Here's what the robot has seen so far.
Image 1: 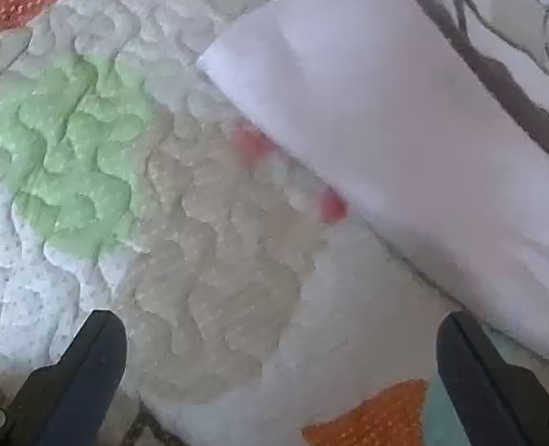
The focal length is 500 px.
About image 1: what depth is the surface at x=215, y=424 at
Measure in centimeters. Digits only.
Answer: 21.1
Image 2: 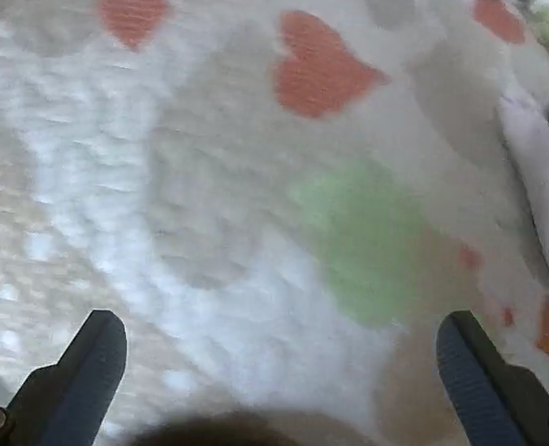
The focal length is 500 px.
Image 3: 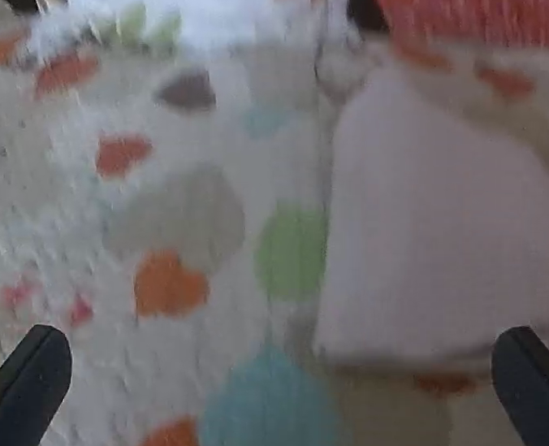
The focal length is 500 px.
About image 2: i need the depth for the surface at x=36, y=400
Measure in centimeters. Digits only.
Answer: 7.8
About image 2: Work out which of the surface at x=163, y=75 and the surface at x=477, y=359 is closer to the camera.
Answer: surface at x=477, y=359
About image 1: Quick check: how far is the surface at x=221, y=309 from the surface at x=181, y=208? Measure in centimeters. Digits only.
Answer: 4.9
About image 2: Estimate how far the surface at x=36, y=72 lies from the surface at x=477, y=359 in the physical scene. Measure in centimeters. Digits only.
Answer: 22.5
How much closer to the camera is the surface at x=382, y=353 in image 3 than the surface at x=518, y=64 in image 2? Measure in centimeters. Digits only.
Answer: 20.2
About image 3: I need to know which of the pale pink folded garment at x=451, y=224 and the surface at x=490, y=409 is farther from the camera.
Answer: pale pink folded garment at x=451, y=224
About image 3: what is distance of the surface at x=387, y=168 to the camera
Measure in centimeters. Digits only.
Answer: 35.2
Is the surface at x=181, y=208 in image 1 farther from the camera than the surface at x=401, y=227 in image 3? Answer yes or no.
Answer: no
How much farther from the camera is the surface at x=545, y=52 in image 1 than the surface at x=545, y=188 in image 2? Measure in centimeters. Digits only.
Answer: 7.8
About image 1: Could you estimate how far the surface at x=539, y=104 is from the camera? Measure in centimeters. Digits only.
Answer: 40.1
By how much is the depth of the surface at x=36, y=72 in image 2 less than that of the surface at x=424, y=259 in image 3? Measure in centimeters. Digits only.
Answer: 9.0
